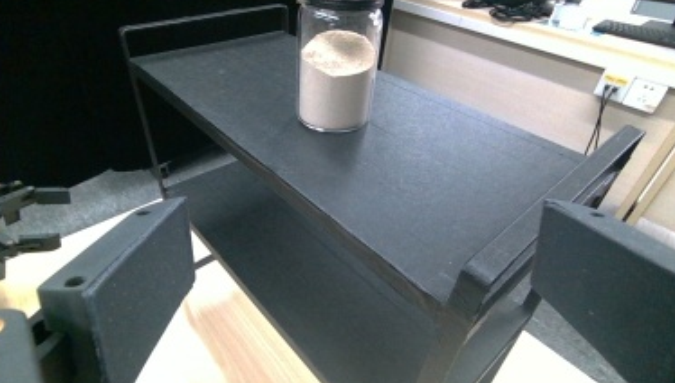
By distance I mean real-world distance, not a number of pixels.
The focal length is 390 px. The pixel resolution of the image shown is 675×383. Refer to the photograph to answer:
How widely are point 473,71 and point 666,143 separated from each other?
82.3 cm

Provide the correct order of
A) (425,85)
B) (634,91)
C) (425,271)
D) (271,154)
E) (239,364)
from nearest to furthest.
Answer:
(425,271) < (271,154) < (239,364) < (634,91) < (425,85)

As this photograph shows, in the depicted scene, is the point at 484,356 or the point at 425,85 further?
the point at 425,85

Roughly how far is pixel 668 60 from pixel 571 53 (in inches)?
11.97

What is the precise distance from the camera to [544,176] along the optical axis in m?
0.271

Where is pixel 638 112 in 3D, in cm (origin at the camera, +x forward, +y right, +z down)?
(147.6, 111.3, -29.1)

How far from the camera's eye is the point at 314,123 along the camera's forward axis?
294mm

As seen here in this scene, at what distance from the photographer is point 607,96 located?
148.7 cm

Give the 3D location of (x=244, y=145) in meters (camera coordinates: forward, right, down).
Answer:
(0.275, -0.066, -0.032)

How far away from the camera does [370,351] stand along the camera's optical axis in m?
0.315

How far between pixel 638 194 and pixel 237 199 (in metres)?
1.709

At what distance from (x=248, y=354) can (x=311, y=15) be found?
1.418 feet

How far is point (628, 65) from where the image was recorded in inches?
56.51

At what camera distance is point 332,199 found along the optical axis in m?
0.232

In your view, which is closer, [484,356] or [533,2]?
[484,356]

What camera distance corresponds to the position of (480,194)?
0.816 ft

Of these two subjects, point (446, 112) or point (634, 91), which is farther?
point (634, 91)

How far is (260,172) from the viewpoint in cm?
26.3

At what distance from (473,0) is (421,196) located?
6.254 ft

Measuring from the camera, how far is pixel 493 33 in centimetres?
174.3

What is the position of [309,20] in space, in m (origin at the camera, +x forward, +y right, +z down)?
(0.257, -0.019, -0.113)

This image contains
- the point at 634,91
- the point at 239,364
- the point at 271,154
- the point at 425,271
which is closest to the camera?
the point at 425,271

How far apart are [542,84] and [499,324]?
1642 millimetres
